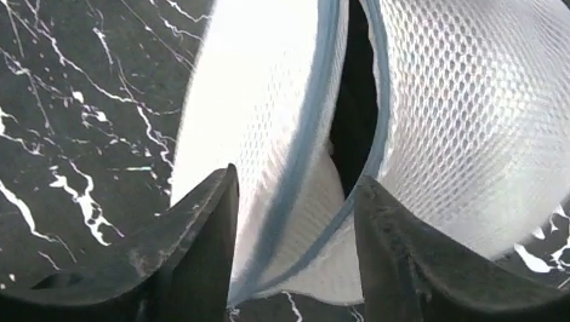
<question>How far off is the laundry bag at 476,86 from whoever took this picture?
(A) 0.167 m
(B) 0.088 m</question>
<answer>A</answer>
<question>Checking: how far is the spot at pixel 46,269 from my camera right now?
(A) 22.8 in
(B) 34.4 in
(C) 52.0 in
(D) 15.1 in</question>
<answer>D</answer>
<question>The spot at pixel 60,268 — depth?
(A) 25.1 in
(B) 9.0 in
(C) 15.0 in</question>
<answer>C</answer>
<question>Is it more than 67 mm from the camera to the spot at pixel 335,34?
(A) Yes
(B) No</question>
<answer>A</answer>
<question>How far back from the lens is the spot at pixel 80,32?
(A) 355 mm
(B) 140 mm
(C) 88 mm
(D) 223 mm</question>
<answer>A</answer>
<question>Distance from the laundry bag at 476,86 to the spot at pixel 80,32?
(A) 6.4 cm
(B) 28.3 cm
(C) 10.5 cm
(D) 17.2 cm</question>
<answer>B</answer>
